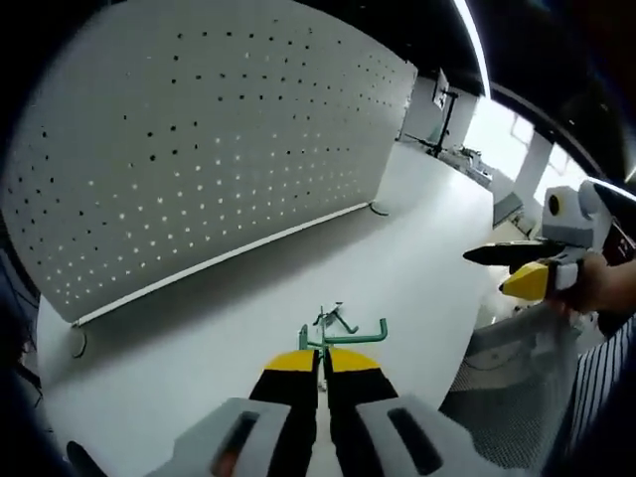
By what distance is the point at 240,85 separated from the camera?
165 mm

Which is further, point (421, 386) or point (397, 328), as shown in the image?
point (397, 328)

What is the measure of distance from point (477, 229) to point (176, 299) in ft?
2.812

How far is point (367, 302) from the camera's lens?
29.7cm

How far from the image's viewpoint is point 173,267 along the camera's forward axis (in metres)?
0.244

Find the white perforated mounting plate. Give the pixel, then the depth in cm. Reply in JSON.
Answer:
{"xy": [199, 149], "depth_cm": 18.4}

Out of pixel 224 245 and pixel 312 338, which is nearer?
pixel 312 338

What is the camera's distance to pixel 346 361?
0.087 meters

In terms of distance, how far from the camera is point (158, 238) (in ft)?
0.675

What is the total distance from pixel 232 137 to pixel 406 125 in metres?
5.220

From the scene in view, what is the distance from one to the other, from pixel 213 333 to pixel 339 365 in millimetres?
199

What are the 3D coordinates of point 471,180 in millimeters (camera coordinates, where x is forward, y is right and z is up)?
(1323, 1243, 550)

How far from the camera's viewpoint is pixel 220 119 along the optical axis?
0.585ft

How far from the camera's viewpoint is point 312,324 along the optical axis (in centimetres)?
25.6

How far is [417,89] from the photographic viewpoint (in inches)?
140.36

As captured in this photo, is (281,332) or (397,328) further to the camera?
(397,328)

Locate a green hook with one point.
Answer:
[347,340]

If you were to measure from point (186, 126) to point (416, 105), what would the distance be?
17.759ft

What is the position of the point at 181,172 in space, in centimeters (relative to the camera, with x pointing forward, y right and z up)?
(18.5, -15.2, 8.3)
